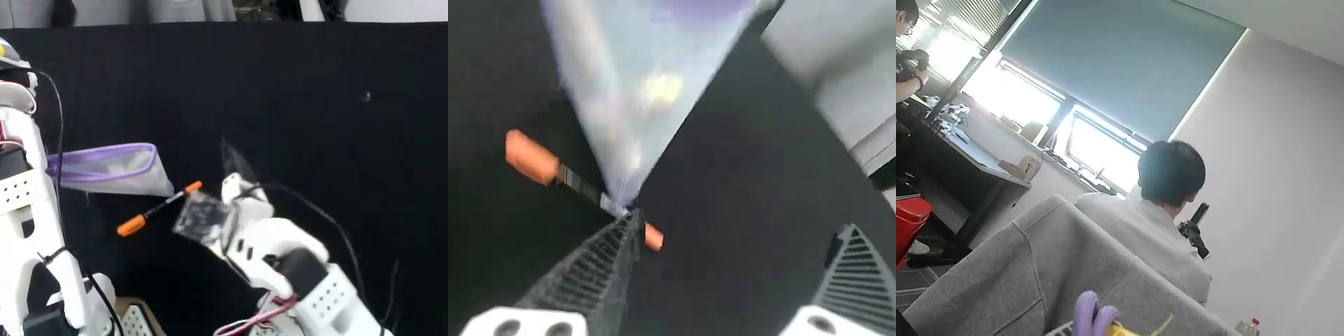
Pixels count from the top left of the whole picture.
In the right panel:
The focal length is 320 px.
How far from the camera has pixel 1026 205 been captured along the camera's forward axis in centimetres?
216.8

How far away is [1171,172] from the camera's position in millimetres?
719

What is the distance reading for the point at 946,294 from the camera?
1.280 ft

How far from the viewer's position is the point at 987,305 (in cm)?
40.6

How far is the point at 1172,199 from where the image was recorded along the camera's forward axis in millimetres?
728

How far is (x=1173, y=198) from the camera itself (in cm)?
72.7

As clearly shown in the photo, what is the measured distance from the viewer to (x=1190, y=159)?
724 mm
